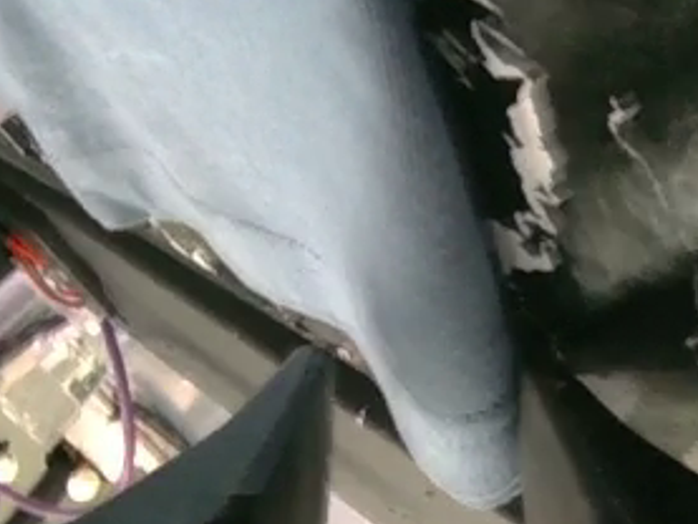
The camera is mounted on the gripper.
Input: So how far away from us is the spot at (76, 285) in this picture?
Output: Its depth is about 49.0cm.
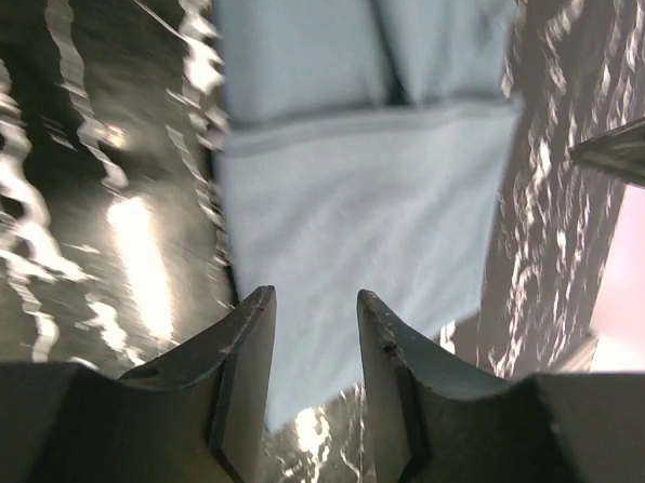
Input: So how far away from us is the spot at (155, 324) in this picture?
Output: Its depth is about 23.2cm.
